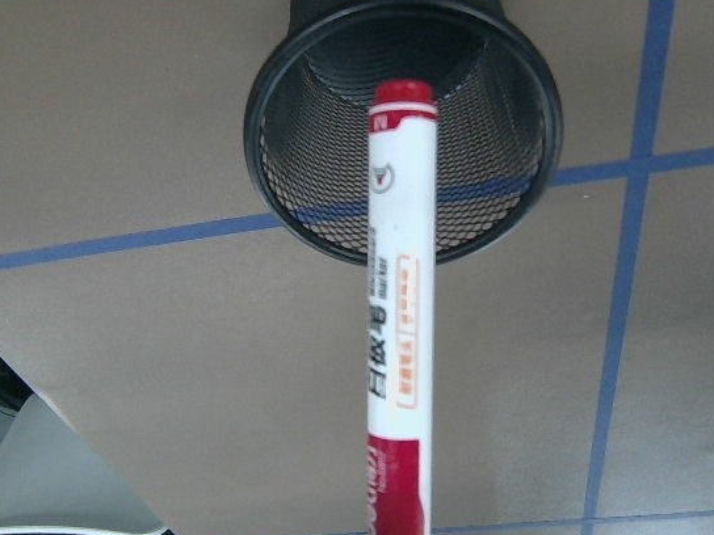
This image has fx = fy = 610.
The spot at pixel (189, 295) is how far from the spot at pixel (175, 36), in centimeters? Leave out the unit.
16.6
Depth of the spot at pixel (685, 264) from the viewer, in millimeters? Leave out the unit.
339
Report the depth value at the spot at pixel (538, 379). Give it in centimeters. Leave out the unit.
42.0
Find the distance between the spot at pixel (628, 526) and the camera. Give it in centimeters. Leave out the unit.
57.6
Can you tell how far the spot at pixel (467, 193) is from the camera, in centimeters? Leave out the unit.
21.9
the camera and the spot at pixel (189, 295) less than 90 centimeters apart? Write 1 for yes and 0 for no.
1
